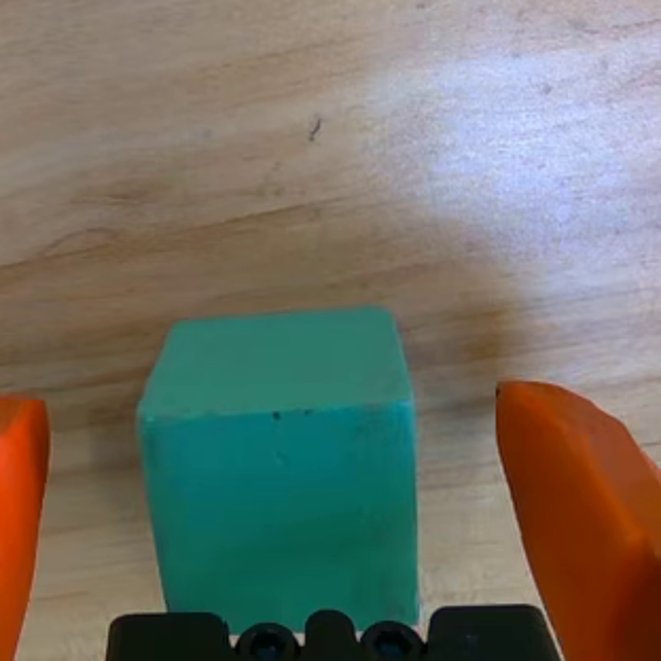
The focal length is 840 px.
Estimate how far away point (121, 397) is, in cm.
16.5
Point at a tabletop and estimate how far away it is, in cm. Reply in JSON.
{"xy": [395, 92], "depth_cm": 13.7}
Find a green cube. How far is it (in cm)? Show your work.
Pixel: (280, 462)
Endpoints: (145, 477), (416, 464)
Span in pixels = sqrt((416 - 145)**2 + (477 - 464)**2) = 271 px
True span ~ 3.9 cm
Depth = focal length * true span / span in pixels = 840 * 3.9 / 271 = 12.1 cm
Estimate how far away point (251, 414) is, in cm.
11.8
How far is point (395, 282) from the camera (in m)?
0.151
